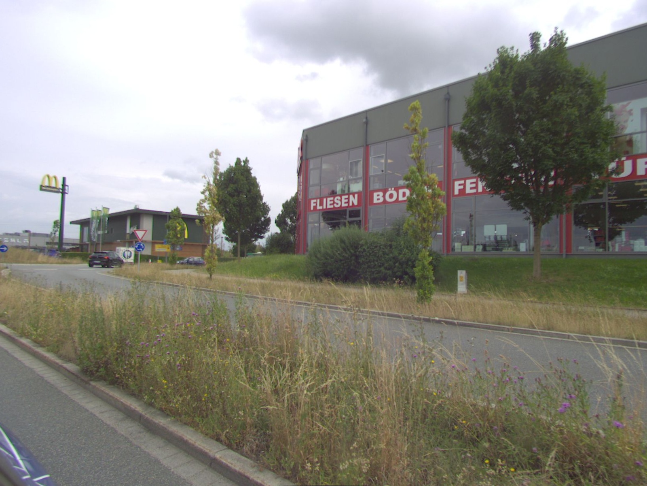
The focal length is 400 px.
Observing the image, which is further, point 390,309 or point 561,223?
point 561,223

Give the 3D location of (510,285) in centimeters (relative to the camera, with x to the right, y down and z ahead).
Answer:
(741, 165, 1588)

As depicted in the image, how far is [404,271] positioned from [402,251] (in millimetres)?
981

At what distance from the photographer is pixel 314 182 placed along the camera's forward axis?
3587cm

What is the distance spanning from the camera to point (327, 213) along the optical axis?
1437 inches

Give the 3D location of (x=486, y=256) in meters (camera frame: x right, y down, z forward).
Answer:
(9.50, 0.75, 23.47)

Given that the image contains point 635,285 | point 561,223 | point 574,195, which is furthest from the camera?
point 561,223

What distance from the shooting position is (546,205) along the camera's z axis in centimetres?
1495

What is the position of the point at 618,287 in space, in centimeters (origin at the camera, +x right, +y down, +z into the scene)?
(1029, 150, 1398)

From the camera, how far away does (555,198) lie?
15414mm

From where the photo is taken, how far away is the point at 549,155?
14047 millimetres

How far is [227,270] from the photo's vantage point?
2878cm

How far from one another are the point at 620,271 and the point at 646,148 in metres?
7.72

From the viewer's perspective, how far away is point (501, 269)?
59.9 feet

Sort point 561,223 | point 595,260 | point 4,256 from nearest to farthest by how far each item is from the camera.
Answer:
point 595,260 < point 561,223 < point 4,256

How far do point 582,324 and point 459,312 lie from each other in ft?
7.82

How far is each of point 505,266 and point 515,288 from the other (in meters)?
3.61

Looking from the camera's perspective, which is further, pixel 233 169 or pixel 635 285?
pixel 233 169

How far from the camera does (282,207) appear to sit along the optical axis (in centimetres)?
5009

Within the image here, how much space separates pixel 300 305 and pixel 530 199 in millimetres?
9681

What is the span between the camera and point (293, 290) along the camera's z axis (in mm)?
15083

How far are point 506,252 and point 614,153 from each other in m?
8.50

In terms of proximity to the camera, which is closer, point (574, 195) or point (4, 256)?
point (574, 195)
